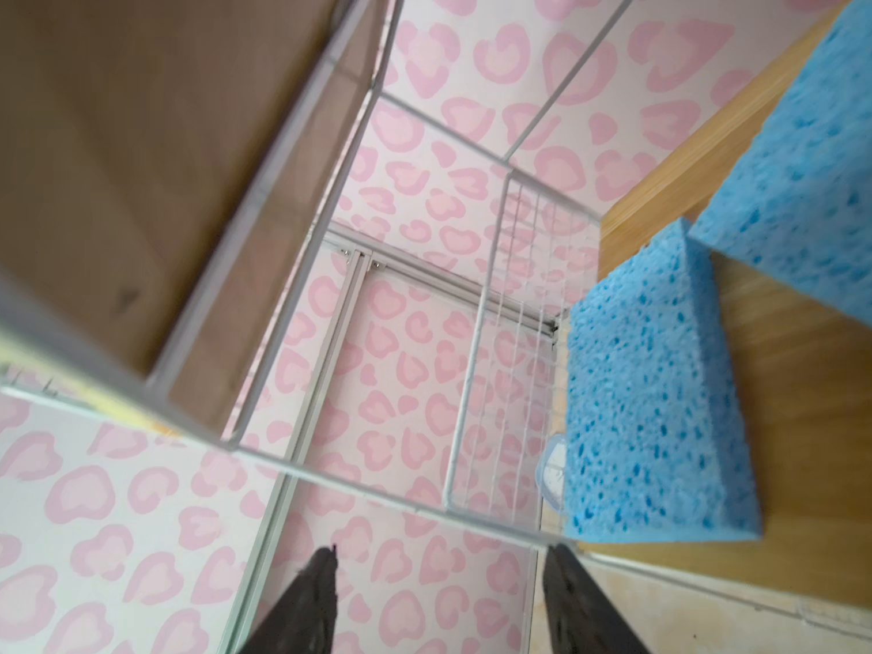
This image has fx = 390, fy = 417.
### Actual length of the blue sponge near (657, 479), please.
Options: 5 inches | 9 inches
5 inches

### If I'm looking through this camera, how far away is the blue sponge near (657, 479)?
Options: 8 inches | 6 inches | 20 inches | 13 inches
6 inches

